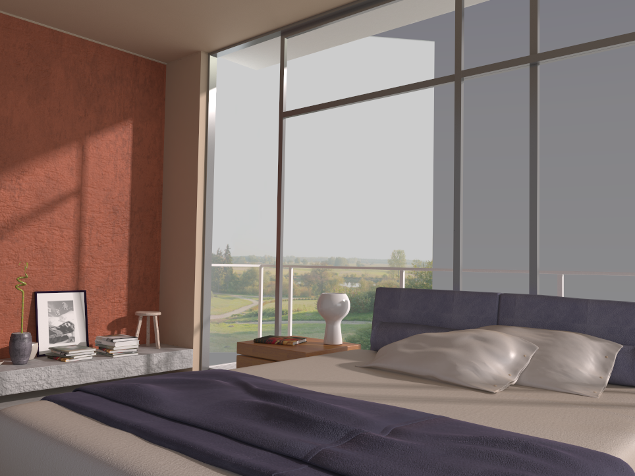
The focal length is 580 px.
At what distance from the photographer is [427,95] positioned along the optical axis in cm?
2400

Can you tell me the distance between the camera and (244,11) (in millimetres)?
4781

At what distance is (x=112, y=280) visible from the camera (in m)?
5.56

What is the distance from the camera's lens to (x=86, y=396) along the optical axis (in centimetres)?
223

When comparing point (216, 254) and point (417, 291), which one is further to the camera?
point (216, 254)

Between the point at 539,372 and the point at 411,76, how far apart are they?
2265 centimetres

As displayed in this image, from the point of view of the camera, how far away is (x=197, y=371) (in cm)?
269

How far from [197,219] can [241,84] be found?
18162mm

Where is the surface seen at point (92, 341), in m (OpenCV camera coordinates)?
(-2.09, 0.96, 5.40)

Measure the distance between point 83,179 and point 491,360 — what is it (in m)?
4.13

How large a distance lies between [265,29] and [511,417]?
411 centimetres

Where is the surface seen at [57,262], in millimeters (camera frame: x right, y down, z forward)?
(-2307, 216, 5160)

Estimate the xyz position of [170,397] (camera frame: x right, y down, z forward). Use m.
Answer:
(-0.54, 0.59, 2.14)

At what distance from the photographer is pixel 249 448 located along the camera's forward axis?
5.34ft

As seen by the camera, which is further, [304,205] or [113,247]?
[304,205]

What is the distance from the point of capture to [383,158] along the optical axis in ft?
77.3

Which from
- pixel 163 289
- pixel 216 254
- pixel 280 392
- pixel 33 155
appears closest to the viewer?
pixel 280 392

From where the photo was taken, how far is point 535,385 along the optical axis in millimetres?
2596

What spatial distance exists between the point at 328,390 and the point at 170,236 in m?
3.79

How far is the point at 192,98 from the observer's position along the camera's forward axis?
5.73 metres

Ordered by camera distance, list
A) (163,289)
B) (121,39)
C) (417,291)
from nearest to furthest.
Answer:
(417,291) < (121,39) < (163,289)

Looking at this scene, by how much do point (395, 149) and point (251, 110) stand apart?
19.5ft
